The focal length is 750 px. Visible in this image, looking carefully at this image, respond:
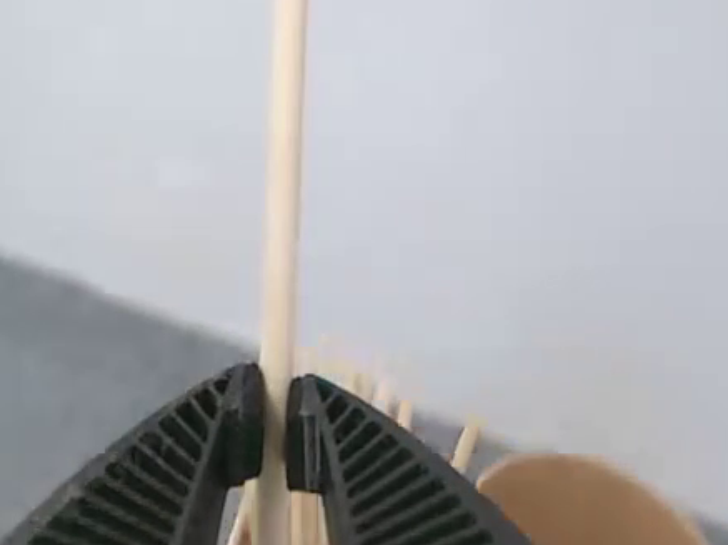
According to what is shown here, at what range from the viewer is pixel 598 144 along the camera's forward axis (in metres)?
0.421

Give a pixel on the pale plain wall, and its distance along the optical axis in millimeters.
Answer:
[585, 140], 422 millimeters

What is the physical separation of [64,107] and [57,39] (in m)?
0.047

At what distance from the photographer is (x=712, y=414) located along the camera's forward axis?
491 millimetres

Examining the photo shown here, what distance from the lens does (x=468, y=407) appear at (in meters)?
0.535

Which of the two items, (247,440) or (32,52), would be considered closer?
(247,440)

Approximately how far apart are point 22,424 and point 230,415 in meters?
0.374

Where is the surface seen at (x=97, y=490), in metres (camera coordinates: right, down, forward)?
(-0.033, 0.027, 0.095)

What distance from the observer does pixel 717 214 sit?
426 millimetres

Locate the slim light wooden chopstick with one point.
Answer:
(284,89)

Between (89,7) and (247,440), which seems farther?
(89,7)

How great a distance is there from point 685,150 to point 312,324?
0.854 ft

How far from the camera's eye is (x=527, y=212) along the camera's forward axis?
0.451 m

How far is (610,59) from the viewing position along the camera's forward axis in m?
0.398

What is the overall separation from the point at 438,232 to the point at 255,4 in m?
0.175

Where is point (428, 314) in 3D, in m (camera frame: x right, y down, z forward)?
(0.043, 0.027, 0.506)

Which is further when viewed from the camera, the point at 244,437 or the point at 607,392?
the point at 607,392

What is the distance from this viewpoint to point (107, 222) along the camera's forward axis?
0.534m

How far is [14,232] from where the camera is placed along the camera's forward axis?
1.843ft
